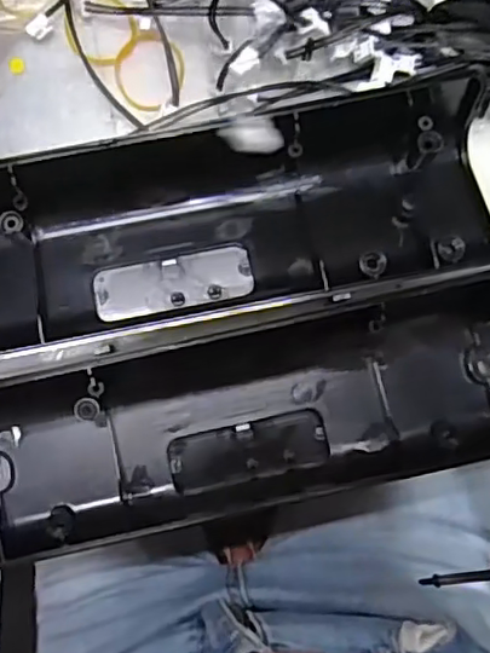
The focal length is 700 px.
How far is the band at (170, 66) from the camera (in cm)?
28.3
